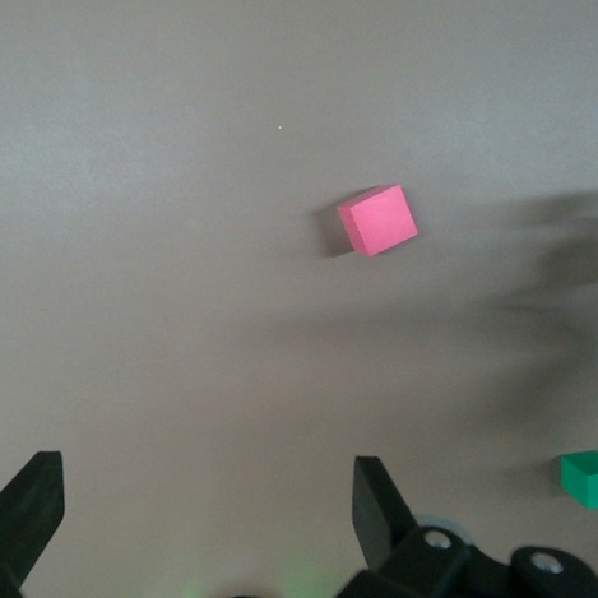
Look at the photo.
To grasp the pink foam cube at 379,222, the gripper must open about 6.9 centimeters.
The depth at the pink foam cube at 379,222 is 53.6 centimeters.
